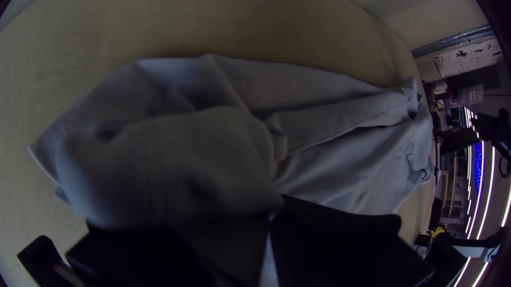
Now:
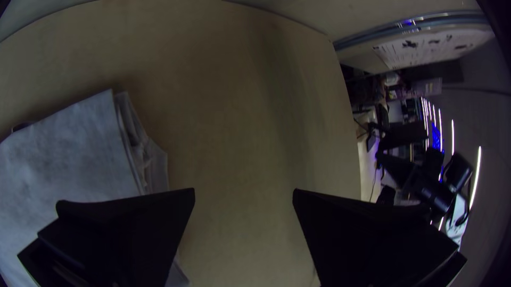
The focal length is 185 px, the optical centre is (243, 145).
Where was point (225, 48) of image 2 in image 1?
[376, 48]
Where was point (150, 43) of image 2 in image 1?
[343, 28]
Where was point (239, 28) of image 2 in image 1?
[375, 34]
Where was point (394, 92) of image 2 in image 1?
[441, 101]
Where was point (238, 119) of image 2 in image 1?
hidden
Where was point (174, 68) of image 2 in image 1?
[362, 54]
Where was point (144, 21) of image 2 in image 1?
[329, 7]
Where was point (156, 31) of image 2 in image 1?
[341, 20]
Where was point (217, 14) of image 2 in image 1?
[362, 19]
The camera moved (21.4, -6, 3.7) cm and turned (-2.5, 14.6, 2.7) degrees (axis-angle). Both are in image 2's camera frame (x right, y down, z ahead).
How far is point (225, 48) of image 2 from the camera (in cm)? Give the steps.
In image 1: (376, 48)
Lens distortion: too large to triangulate
Depth by eye ≈ 26.8 cm
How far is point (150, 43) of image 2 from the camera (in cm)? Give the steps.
In image 1: (343, 28)
Lens distortion: too large to triangulate
Depth by eye ≈ 19.7 cm
